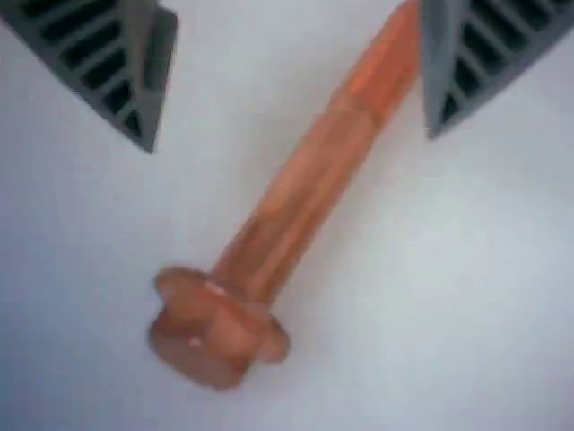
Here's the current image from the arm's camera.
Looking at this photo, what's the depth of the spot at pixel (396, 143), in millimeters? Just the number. 150
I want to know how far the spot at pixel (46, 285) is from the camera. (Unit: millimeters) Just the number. 189
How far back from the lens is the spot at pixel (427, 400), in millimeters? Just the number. 187
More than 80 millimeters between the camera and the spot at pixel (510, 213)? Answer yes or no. yes
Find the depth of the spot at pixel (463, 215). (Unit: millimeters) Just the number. 155
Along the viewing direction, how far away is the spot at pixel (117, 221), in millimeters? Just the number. 174
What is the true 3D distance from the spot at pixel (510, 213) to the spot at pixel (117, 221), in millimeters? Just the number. 158
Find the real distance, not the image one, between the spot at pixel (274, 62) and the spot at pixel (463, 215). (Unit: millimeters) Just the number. 92
